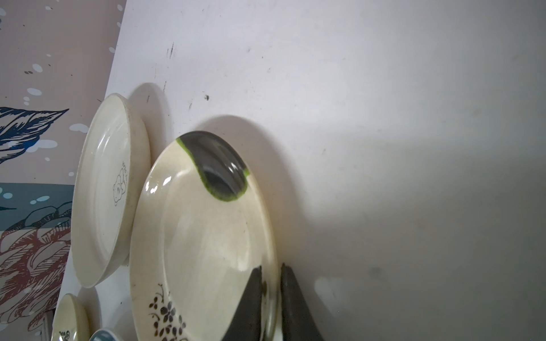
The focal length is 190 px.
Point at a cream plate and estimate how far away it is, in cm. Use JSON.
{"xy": [114, 160], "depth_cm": 25.5}
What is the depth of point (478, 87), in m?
0.064
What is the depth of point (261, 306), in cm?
7.6
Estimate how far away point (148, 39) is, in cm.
25.4
